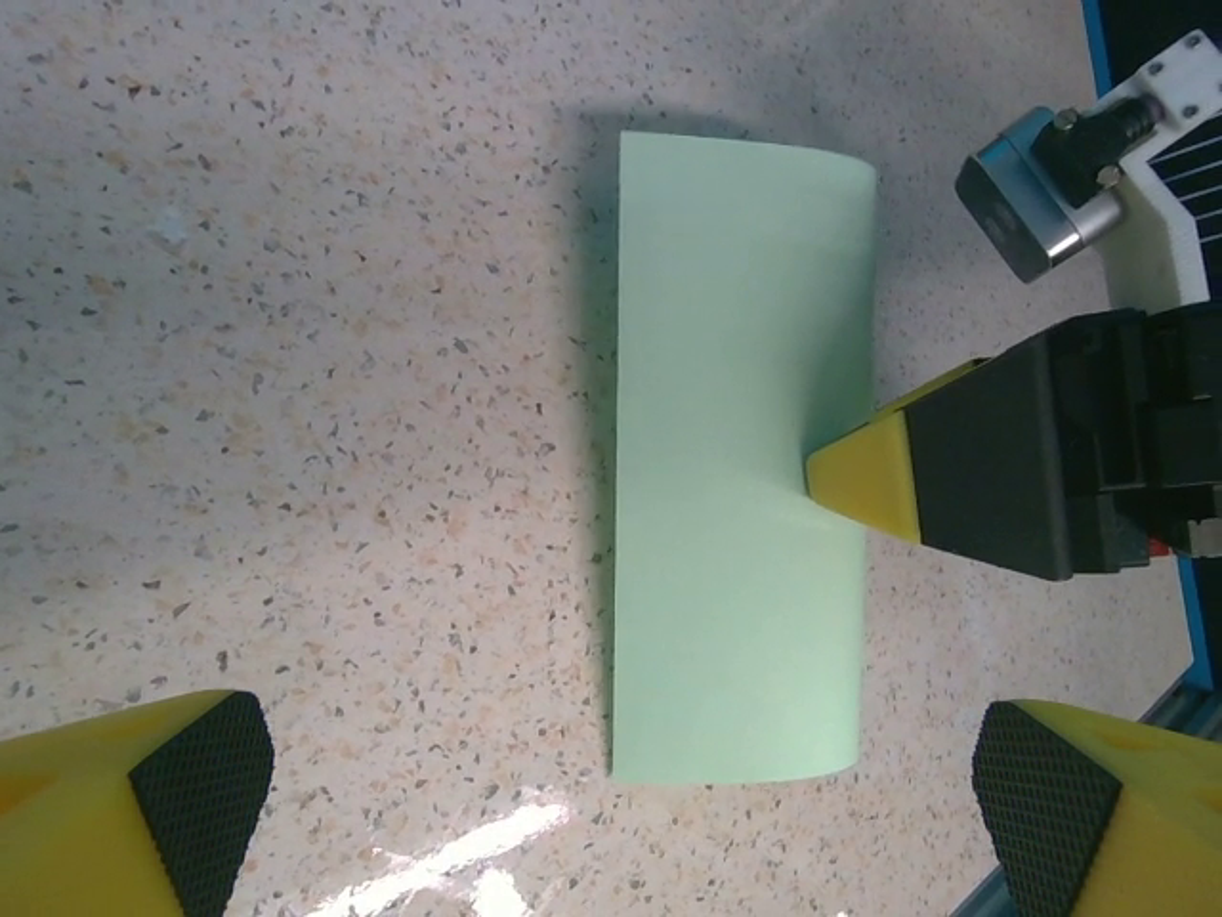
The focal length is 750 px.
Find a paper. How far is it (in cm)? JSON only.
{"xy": [745, 237], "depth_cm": 22.4}
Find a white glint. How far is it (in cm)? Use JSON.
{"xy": [430, 870], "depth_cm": 18.4}
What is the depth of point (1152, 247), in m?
0.197
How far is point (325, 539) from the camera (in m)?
0.177
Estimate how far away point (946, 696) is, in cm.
34.0
